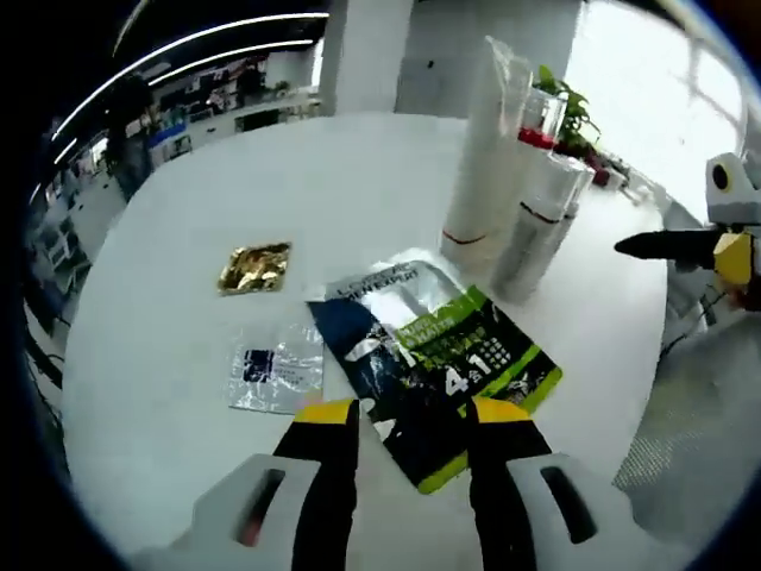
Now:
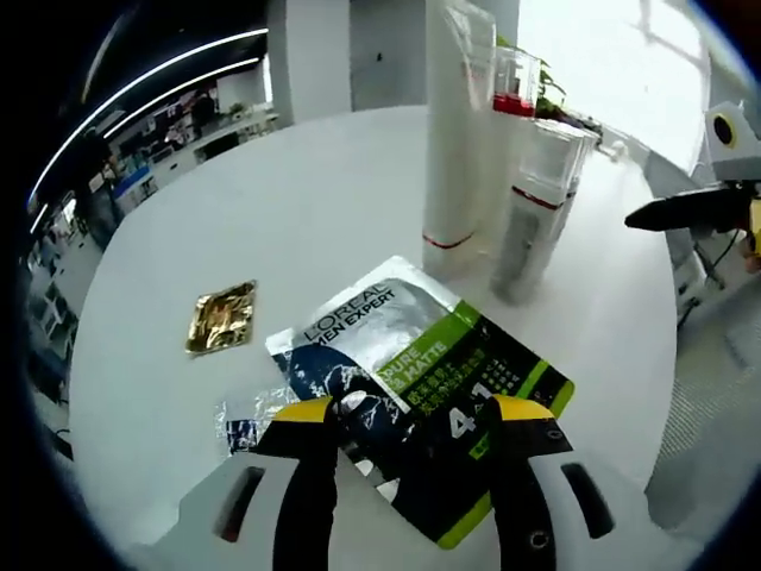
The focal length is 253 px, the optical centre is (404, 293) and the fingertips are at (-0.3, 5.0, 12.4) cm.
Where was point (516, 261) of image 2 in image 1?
[512, 264]
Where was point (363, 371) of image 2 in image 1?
[381, 327]
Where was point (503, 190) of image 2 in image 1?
[515, 204]
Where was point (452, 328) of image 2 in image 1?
[462, 308]
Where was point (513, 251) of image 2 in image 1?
[510, 255]
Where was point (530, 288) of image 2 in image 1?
[525, 289]
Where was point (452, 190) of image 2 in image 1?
[473, 198]
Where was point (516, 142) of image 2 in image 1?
[530, 167]
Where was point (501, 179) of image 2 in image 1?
[515, 195]
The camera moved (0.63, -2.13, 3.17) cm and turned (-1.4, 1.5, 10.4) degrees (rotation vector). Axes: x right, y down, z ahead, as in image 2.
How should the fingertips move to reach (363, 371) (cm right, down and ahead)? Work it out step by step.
Same point in image 1: (381, 327)
Lens distortion: small
With the camera's turn undone = (381, 327) rotated by (1.4, -1.5, -10.4) degrees = (380, 325)
Parallax in y = 325 − 371 = -46 px
Pixels from centre = 325 − 293 = 32 px
Depth = (focal length × move down − pixels from centre × move ahead) ÷ parallax = (253 × (-2.13) − 32 × 3.17) ÷ (-46) = (-538.89 − 101.44) ÷ (-46) = -640.33 ÷ (-46) = 13.9 cm
Right of the camera ≈ -2.4 cm
Down from the camera ≈ 4.5 cm
Offset = (right, down, depth) − fingertips = (-2.4, 4.5, 13.9) − (-0.3, 5.0, 12.4) = (-2.1, -0.5, 1.5) cm
Would the fingertips close on that exact spot? maybe
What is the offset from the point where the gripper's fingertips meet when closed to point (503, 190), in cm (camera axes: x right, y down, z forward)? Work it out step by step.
Same point in image 1: (515, 204)
Lens distortion: too large to triangulate
Depth by eye ≈ 15.8 cm
Right of the camera ≈ 7.0 cm
Down from the camera ≈ -7.2 cm
Offset = (right, down, depth) − fingertips = (7.0, -7.2, 15.8) − (-0.3, 5.0, 12.4) = (7.3, -12.2, 3.4) cm
Would the fingertips close on that exact spot? no
